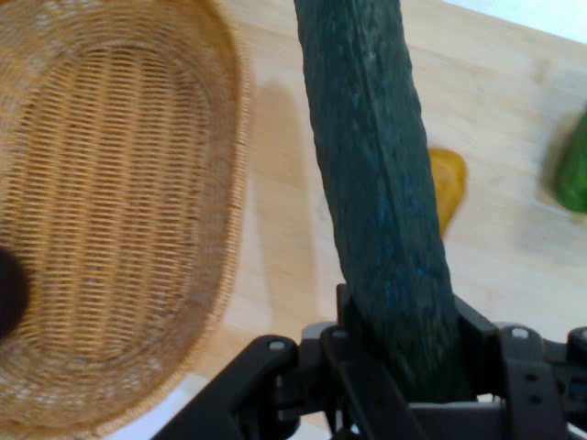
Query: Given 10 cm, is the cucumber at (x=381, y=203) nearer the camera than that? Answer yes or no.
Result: No.
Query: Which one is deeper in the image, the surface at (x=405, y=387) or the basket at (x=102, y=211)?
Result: basket at (x=102, y=211)
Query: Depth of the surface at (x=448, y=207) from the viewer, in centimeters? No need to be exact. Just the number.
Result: 40
